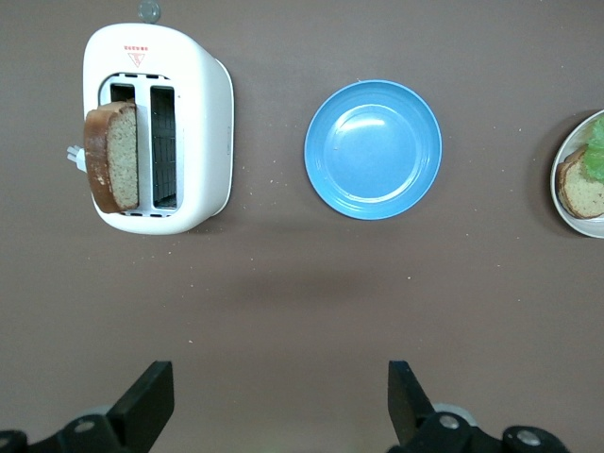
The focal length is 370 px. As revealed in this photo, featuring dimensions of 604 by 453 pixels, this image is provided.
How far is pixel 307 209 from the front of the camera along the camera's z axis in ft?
1.861

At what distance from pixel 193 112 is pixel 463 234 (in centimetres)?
43.8

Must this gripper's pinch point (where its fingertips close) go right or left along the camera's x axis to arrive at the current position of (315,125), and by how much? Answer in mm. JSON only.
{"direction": "right", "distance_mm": 25}

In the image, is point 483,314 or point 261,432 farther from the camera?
point 261,432

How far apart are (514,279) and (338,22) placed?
48.6 centimetres

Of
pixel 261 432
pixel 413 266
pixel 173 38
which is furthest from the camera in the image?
pixel 261 432

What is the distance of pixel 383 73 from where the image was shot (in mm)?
525

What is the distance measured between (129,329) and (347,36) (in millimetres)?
573

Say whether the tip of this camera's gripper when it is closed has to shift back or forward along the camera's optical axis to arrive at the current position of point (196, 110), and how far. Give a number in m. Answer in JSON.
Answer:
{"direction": "forward", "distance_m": 0.219}

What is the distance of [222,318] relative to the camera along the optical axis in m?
0.606

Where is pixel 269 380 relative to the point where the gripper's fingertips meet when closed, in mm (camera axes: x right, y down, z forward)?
(-51, 198, 468)

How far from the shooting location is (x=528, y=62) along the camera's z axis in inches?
20.61

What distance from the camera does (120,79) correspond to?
1.230 feet

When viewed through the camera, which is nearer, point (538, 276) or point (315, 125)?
point (315, 125)

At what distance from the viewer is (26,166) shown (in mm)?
547

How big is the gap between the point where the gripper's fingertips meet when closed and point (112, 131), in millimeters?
280

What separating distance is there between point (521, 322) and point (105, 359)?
0.711m

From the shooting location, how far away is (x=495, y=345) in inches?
24.51

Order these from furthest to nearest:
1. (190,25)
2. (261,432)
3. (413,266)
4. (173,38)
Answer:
(261,432) > (413,266) > (190,25) > (173,38)

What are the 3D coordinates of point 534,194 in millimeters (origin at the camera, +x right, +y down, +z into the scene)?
(358, -56, 567)

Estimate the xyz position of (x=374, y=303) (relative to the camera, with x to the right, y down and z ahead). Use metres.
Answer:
(0.114, 0.120, 0.603)

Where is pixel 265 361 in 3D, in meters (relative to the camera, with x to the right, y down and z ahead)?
(-0.067, 0.224, 0.624)

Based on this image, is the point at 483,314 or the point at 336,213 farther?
the point at 483,314

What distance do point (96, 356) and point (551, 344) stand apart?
780 mm

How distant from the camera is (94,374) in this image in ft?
2.055

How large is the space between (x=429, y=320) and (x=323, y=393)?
0.735ft

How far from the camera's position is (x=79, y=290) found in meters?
0.592
